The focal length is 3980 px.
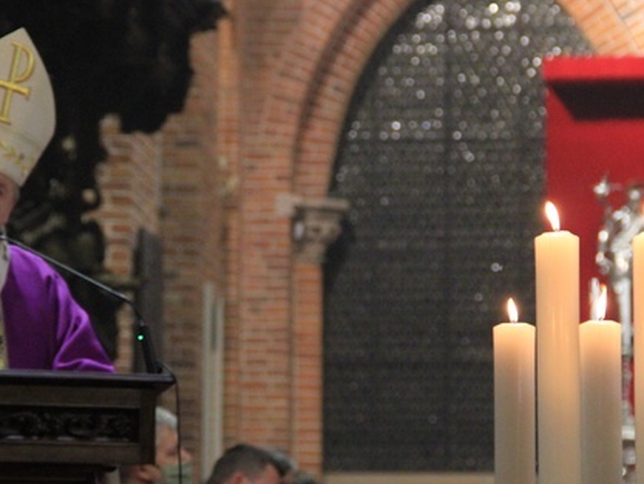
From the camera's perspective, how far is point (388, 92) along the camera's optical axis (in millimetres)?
33504

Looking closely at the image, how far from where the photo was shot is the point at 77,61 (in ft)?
57.5

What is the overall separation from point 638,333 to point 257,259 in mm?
27697

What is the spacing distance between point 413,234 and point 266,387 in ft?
6.40

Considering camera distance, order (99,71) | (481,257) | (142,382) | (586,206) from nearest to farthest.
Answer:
(142,382)
(99,71)
(586,206)
(481,257)

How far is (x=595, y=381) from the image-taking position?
5043 mm

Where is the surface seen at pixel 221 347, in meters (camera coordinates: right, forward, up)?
(-0.79, 31.40, -0.83)

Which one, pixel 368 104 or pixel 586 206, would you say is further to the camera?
pixel 368 104

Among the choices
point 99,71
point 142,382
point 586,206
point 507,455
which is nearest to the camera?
point 507,455

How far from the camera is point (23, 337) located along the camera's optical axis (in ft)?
30.1

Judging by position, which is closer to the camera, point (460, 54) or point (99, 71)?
point (99, 71)

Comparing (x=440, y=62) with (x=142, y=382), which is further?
(x=440, y=62)

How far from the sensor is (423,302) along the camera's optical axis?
108ft

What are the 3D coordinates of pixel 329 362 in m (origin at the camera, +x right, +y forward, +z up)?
(0.06, 33.21, -1.01)

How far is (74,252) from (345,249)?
650 inches

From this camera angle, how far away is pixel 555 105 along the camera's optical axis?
27433mm

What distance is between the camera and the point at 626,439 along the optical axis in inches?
757

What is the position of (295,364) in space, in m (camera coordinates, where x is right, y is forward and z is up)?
(-0.22, 32.91, -1.01)

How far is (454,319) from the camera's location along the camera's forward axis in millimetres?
33004

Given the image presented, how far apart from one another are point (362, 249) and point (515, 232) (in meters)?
1.36

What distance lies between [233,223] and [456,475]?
109 inches

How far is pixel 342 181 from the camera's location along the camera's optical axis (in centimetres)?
3350

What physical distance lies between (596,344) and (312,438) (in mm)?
27760
